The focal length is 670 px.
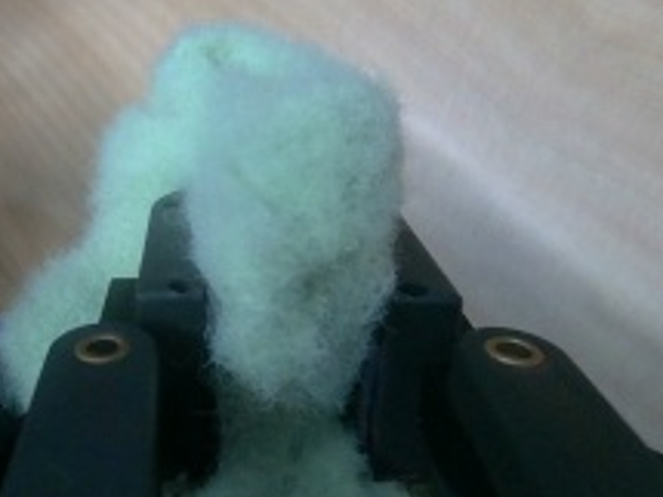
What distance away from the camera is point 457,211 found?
6.68 inches

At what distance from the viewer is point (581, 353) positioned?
152mm

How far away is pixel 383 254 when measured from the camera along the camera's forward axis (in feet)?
0.268

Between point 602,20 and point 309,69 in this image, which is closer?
point 309,69

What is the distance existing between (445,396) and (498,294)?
85mm

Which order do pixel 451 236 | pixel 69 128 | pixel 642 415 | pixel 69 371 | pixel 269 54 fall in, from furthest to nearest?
1. pixel 69 128
2. pixel 451 236
3. pixel 642 415
4. pixel 269 54
5. pixel 69 371

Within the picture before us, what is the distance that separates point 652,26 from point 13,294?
7.19 inches

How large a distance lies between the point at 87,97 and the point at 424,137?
10.7 centimetres

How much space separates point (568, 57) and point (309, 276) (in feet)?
0.436

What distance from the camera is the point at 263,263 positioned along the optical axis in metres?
0.073

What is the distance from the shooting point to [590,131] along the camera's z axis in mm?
173

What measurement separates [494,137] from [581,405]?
11.7cm

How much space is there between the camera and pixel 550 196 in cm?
16.8

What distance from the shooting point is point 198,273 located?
77 mm

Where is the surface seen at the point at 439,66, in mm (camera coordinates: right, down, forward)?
(28, -49, 187)

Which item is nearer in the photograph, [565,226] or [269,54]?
[269,54]

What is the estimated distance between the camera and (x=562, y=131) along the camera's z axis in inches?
6.84

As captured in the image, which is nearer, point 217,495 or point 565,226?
point 217,495

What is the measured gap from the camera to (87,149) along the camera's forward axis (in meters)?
0.196

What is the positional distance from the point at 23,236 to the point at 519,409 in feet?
0.536

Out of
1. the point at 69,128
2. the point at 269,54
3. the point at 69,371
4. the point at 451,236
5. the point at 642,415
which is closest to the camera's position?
the point at 69,371

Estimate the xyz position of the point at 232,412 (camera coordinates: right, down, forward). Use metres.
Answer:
(-0.012, 0.019, 0.080)

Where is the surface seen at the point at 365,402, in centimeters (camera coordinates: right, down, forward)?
(0.4, 1.9, 8.4)
